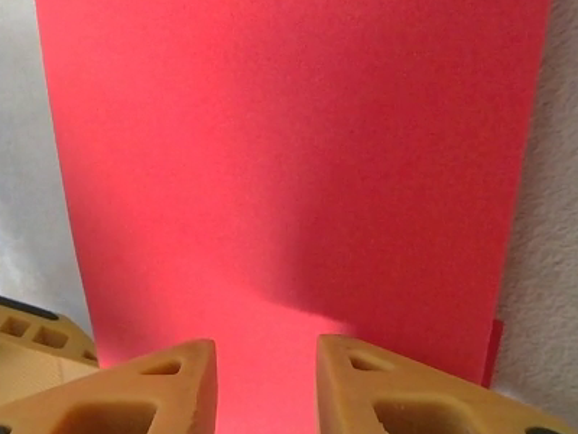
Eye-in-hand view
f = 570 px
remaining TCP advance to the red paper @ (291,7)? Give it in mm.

20 mm

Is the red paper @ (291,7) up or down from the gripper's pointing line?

up

